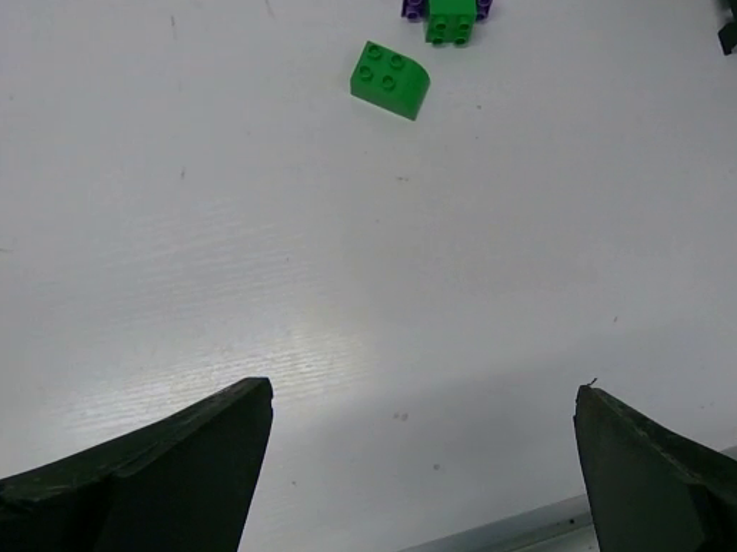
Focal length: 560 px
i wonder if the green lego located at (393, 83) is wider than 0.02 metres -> Yes.
